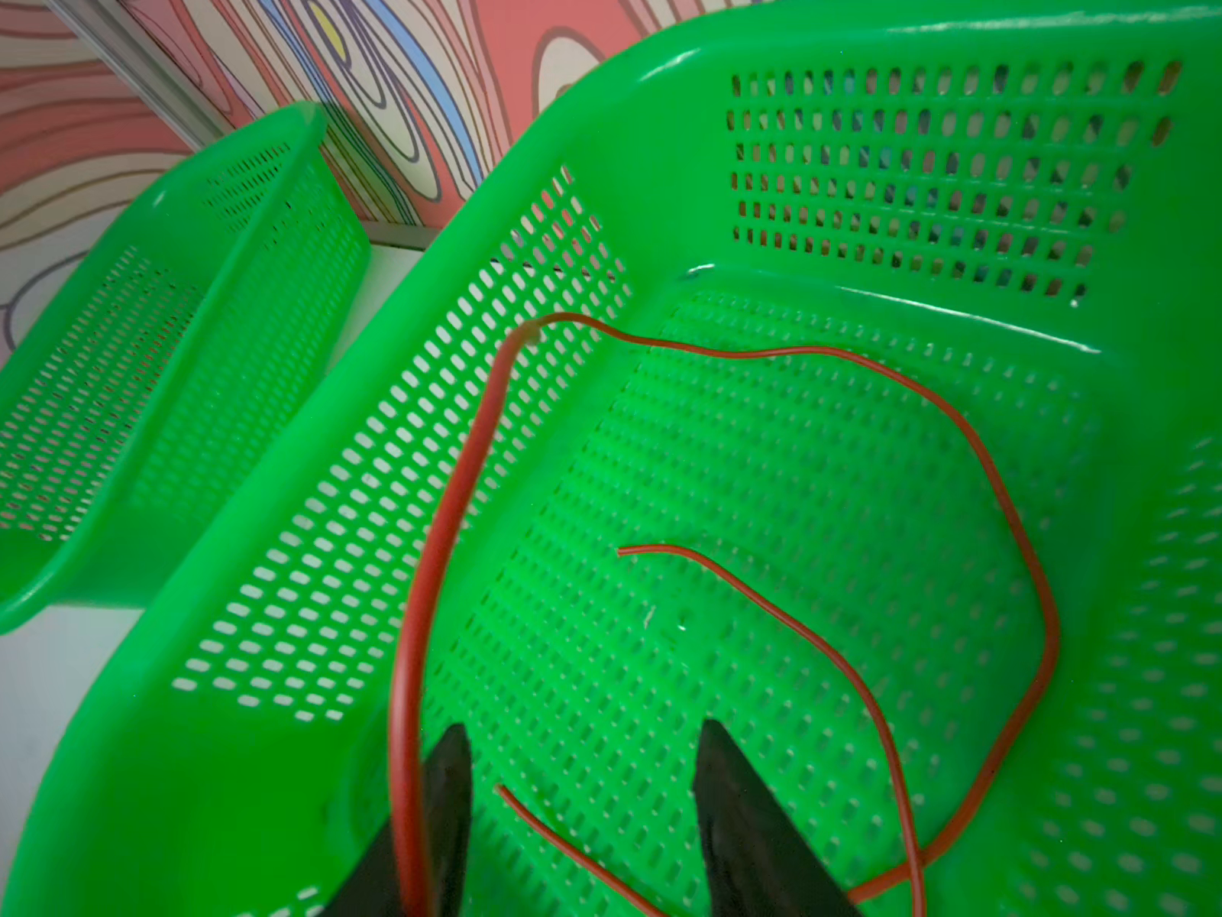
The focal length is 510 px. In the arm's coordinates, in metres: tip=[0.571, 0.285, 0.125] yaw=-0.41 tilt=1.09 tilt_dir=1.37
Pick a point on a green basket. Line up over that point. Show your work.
Green basket: at (1023, 202)
Going straight down, the gripper lands at: (582, 750)
Gap right in the picture ≈ 0.139 m
Gap up in the picture ≈ 0.152 m
Picture right, in the arm's axes = (cos(yaw), sin(yaw)) = (cos(-0.41), sin(-0.41)) = (0.917, -0.399)
Picture up, in the arm's axes = (-sin(yaw), cos(yaw)) = (0.399, 0.917)
Move = gap right · picture right + gap up · picture up = 0.139 · (0.917, -0.399) + 0.152 · (0.399, 0.917) = (0.188, 0.084) m
Goal = tip + move = (0.571, 0.285) + (0.188, 0.084) = (0.759, 0.369) m
Length of the move = √(0.188² + 0.084²) = 0.206 m
Lined up already (within 0.02 m)? 0.206 ≥ 0.02, so no
